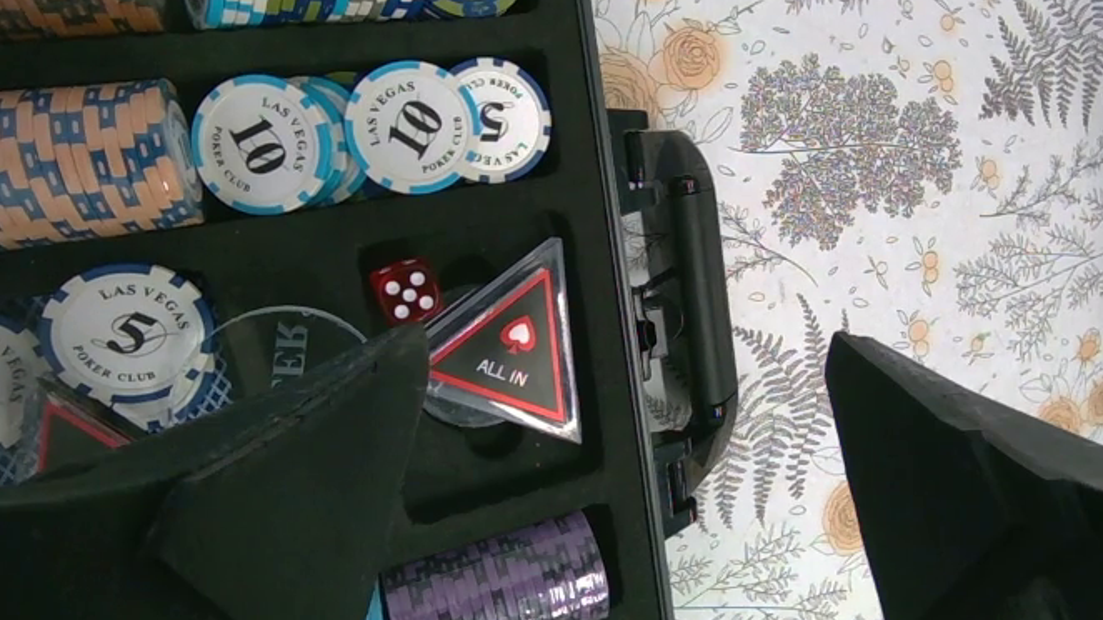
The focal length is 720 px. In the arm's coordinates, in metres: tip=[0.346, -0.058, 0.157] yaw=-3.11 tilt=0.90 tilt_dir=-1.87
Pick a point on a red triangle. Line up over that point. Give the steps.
Red triangle: pixel (537, 305)
Going straight down, the gripper lands at: (521, 309)
Gap right in the image ≈ 0.006 m
Gap up in the image ≈ 0.001 m
Image right, in the arm's axes = (cos(yaw), sin(yaw)) = (cos(-3.11), sin(-3.11)) = (-1.000, -0.032)
Image up, in the arm's axes = (-sin(yaw), cos(yaw)) = (0.032, -1.000)
Move = gap right × image right + gap up × image up = 0.006 × (-1.000, -0.032) + 0.001 × (0.032, -1.000) = (-0.006, -0.001) m
New position = tip + move = (0.346, -0.058) + (-0.006, -0.001) = (0.340, -0.059) m
Length of the move = √((-0.006)² + (-0.001)²) = 0.006 m
Already lined up (within 0.02 m)? 0.006 < 0.02, so yes
